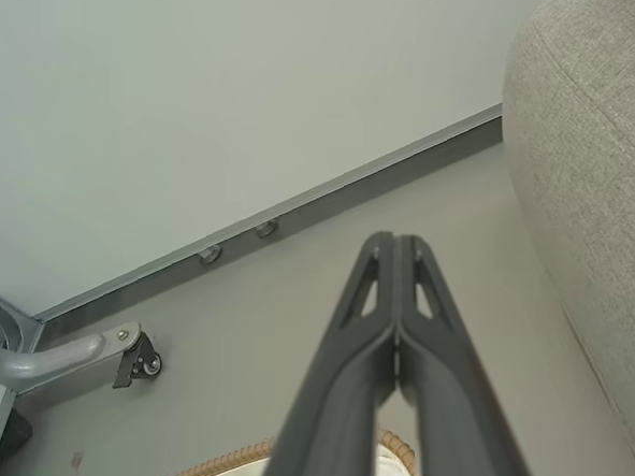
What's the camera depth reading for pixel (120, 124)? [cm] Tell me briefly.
Close to 66 centimeters.

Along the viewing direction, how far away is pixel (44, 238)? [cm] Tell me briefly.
78 centimeters or so.

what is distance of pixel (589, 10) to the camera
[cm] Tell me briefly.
Somewhere near 28 centimeters.

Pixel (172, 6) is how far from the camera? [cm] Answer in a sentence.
I'd say 57 centimeters.

